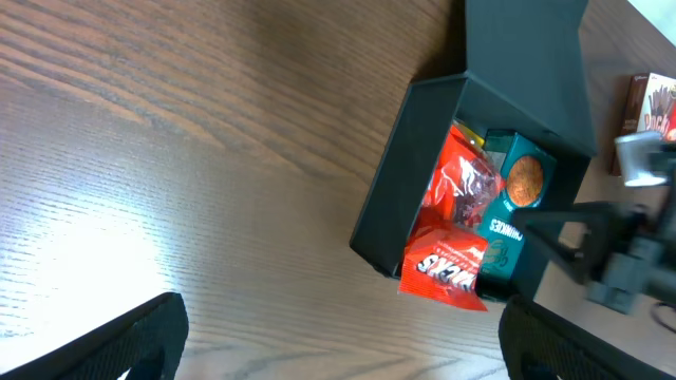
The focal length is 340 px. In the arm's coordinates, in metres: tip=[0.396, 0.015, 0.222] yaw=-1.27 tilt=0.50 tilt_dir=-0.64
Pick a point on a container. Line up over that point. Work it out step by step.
Container: at (407, 201)
Going straight down, the gripper lands at: (233, 186)
Gap right in the image ≈ 0.139 m
Gap up in the image ≈ -0.011 m
Image right, in the arm's axes = (cos(yaw), sin(yaw)) = (cos(-1.27), sin(-1.27)) = (0.296, -0.955)
Image up, in the arm's axes = (-sin(yaw), cos(yaw)) = (0.955, 0.296)
Move = gap right · image right + gap up · image up = 0.139 · (0.296, -0.955) + (-0.011) · (0.955, 0.296) = (0.031, -0.136) m
Goal = tip + move = (0.396, 0.015) + (0.031, -0.136) = (0.427, -0.121) m
Distance to move = √(0.031² + (-0.136)²) = 0.139 m
Lined up before moving (within 0.02 m)? 0.139 ≥ 0.02, so no
